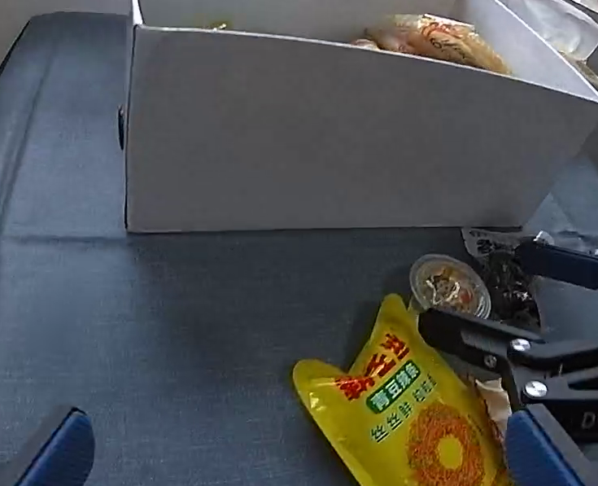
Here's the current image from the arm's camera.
Operator: How far is the spot at pixel (517, 92) from me, looking through this camera? Tell me briefly.
Robot: Estimated at 0.246 metres.
Operator: From the camera, how far is the spot at pixel (202, 182)? Tell me briefly.
Robot: Looks like 0.246 metres.
Operator: When you look at this photo, can you tell me which of the two, the spot at pixel (538, 261) or the spot at pixel (123, 86), is positioned farther away from the camera that took it? Answer in a sentence.
Robot: That would be the spot at pixel (123, 86).
Operator: how far apart the spot at pixel (260, 85) and the spot at pixel (70, 151)
Tell me briefly.
Robot: About 0.151 metres, straight-line.
Operator: Judging from the image, how far is the spot at pixel (6, 285) from the spot at pixel (123, 86)? Tell me briefly.
Robot: Roughly 0.192 metres.
Operator: Range to the spot at pixel (260, 85)? Tell me briefly.
Robot: Roughly 0.210 metres from the viewpoint.
Operator: Assess if the spot at pixel (6, 285) is at a larger distance from the camera than the spot at pixel (70, 151). Return a boolean.
Robot: false
